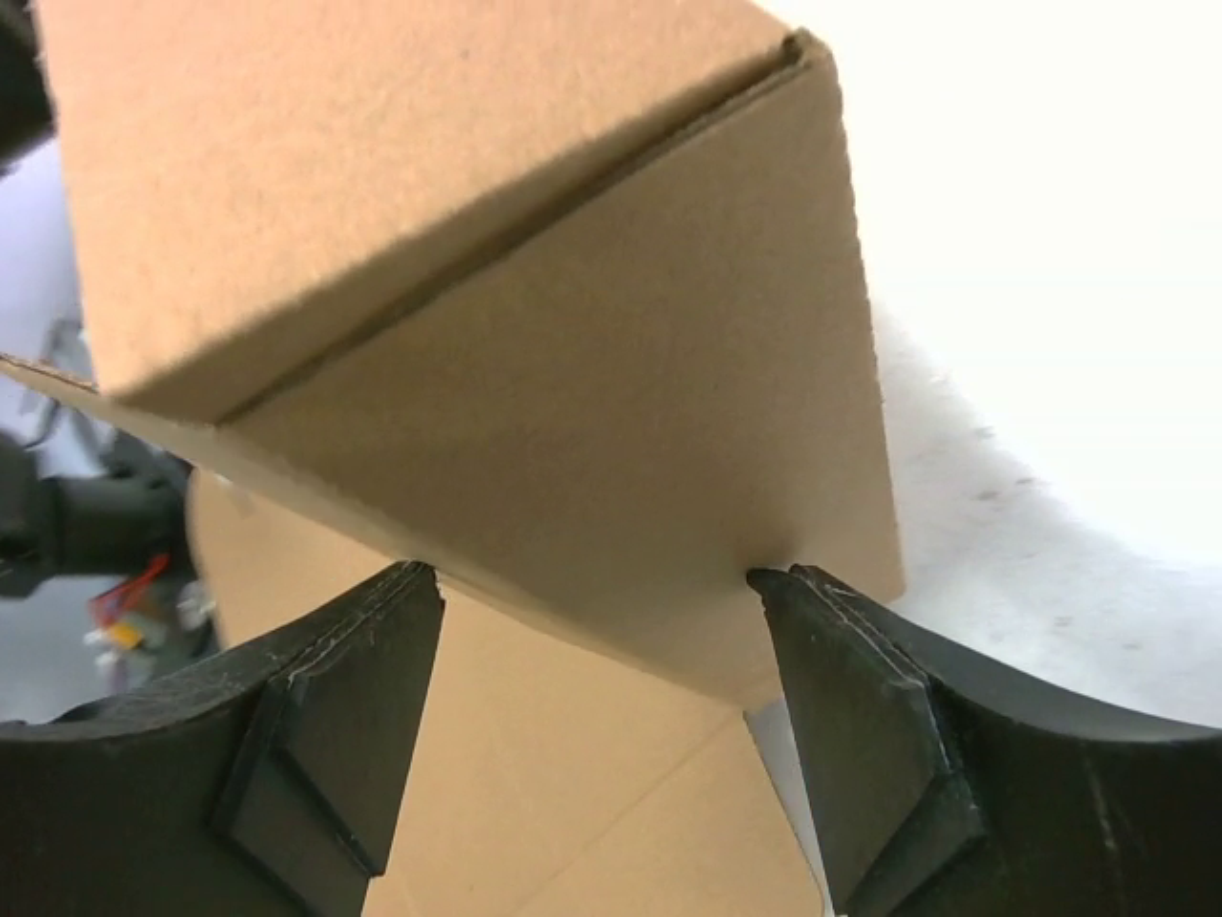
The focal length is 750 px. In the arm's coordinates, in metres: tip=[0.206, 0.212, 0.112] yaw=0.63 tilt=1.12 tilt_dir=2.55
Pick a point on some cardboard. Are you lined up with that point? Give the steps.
Cardboard: pixel (579, 784)
Where the gripper would land if lowered straight down: (802, 555)
Offset right in the picture ≈ -0.088 m
Offset up in the picture ≈ -0.085 m
Picture right, in the arm's axes = (cos(yaw), sin(yaw)) = (cos(0.63), sin(0.63)) = (0.808, 0.589)
Picture up, in the arm's axes = (-sin(yaw), cos(yaw)) = (-0.589, 0.808)
Move = offset right × picture right + offset up × picture up = -0.088 × (0.808, 0.589) + (-0.085) × (-0.589, 0.808) = (-0.021, -0.121) m
Target = tip + move = (0.206, 0.212) + (-0.021, -0.121) = (0.185, 0.091) m
Distance to move = √((-0.021)² + (-0.121)²) = 0.123 m
Lined up (within 0.02 m)? 0.123 ≥ 0.02, so no
